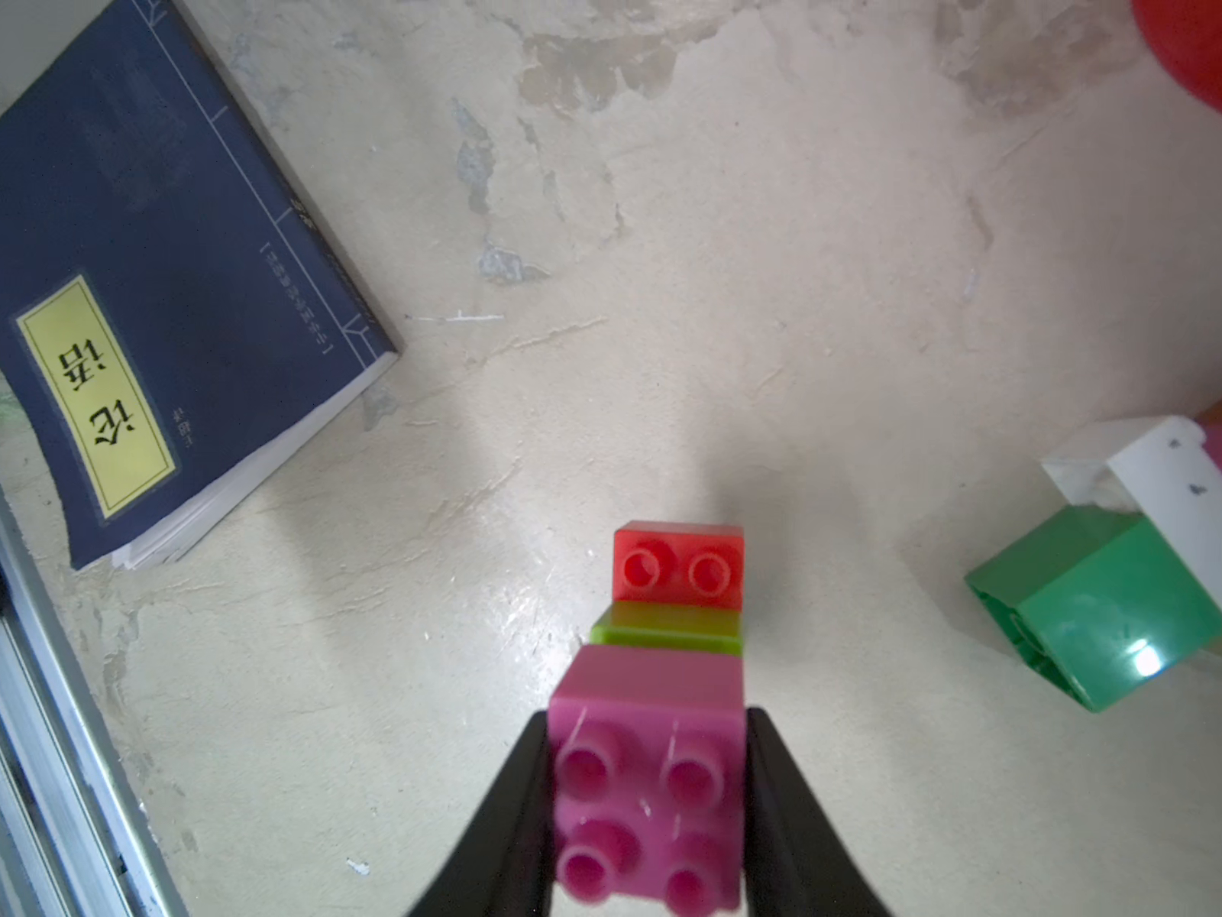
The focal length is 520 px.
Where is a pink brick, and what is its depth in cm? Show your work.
Location: (648, 785)
Edges: (557, 779), (743, 783)
Span in the image = √((743 - 557)² + (783 - 779)²) = 186 px
Real span ≈ 3.0 cm
Depth = focal length · real span / span in the image = 520 · 3.0 / 186 = 8.4 cm
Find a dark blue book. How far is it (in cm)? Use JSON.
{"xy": [156, 293], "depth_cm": 20.2}
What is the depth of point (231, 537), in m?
0.210
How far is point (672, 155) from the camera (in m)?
0.183
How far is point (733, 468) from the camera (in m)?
0.180
